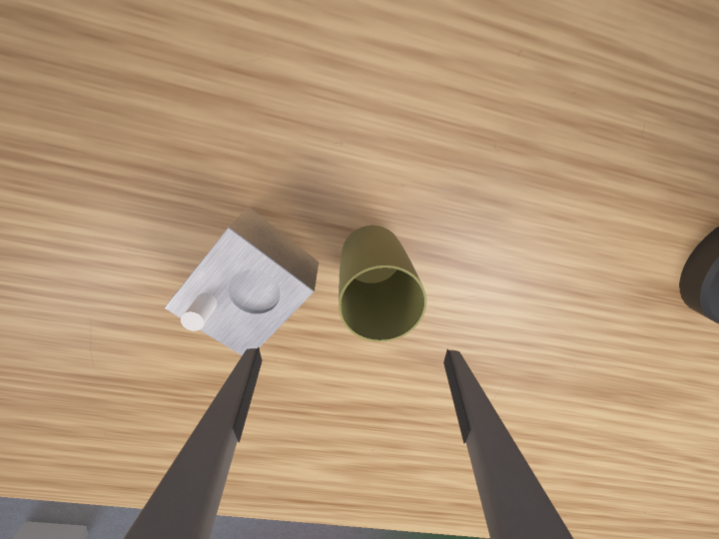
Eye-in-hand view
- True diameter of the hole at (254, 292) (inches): 1.2 in
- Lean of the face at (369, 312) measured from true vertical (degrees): 1 deg
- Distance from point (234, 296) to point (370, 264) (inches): 3.6 in
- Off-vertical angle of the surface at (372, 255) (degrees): 0 deg
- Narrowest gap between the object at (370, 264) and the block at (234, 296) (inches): 0.6 in
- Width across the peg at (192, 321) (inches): 0.5 in
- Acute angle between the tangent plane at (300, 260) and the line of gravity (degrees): 0 deg
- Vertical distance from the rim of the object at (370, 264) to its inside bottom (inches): 2.6 in
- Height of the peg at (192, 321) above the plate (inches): 0.8 in
